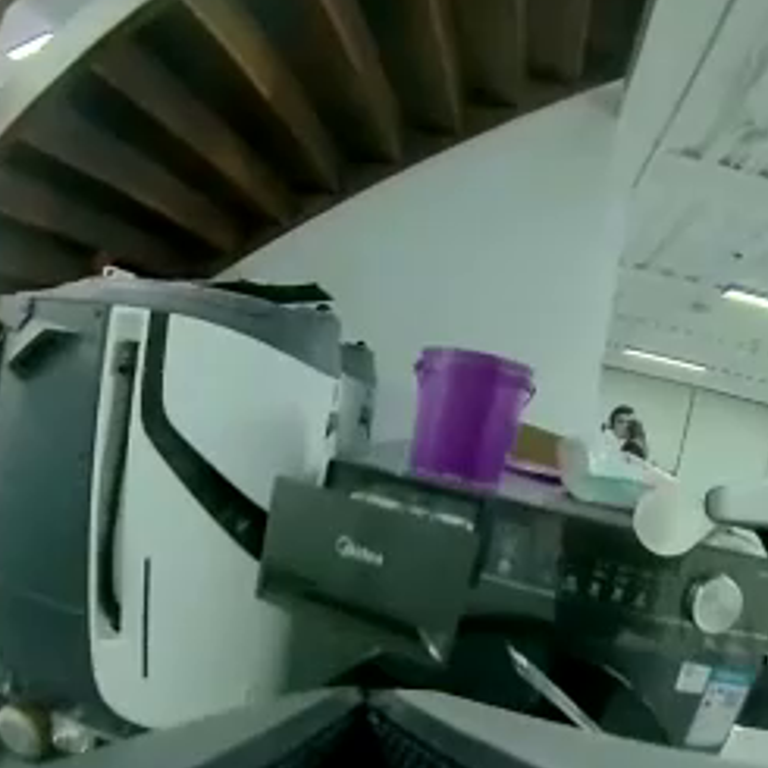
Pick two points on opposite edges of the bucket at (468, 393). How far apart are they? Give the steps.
Physical size: about 13.7 cm
Opposite edges: (419, 407), (518, 425)
Size in the image = sqrt((518 - 419)^2 + (425 - 407)^2) = 101 px
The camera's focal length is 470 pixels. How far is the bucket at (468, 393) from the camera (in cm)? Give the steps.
Depth = focal length * physical size / size in the image = 470 * 13.7 / 101 = 63.8 cm
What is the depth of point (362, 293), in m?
1.931
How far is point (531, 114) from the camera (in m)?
1.708
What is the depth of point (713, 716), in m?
0.458
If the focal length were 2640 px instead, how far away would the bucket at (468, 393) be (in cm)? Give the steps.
Depth = focal length * physical size / size in the image = 2640 * 13.7 / 101 = 358.1 cm
